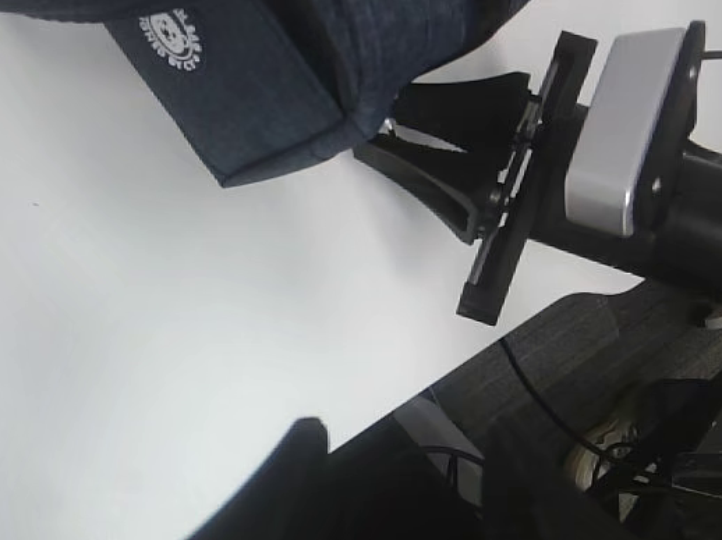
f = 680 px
Pointing the TCP at the round white logo at <170, 34> means moving it in the image up.
Measured against the claw, the round white logo at <170, 34> lies left.
To be level with the round white logo at <170, 34>, the gripper must still advance 0.188 metres.
